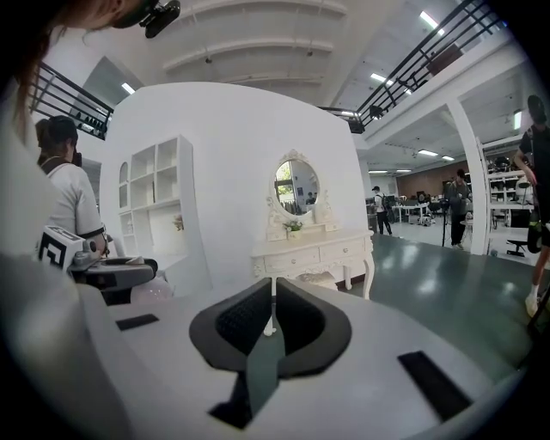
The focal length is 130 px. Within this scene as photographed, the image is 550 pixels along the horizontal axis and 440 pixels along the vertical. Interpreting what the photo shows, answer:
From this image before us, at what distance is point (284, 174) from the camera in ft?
4.145

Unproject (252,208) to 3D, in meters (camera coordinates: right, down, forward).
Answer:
(-0.232, -0.085, 1.245)

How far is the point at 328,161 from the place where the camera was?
127.6cm

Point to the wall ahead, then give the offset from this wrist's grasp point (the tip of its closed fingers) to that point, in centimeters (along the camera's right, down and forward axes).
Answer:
[232,189], offset (-42.4, -32.6, 112.6)

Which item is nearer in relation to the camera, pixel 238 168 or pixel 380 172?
pixel 238 168

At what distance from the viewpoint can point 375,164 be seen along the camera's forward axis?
405.0 cm

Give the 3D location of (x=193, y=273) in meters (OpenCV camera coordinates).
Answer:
(-0.741, 0.510, 1.003)

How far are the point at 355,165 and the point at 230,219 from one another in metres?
1.513

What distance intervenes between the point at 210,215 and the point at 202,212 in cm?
10.3

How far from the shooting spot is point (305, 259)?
0.897 meters

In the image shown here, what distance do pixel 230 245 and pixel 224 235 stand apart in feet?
0.371

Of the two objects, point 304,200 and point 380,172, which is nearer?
point 304,200

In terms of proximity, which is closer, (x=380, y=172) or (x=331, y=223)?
(x=331, y=223)

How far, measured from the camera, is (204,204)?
1236mm

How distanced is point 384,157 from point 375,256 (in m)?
3.614

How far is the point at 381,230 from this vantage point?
142.67 inches

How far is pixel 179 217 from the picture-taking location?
3.303 ft

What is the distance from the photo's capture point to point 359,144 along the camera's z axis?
2.767m
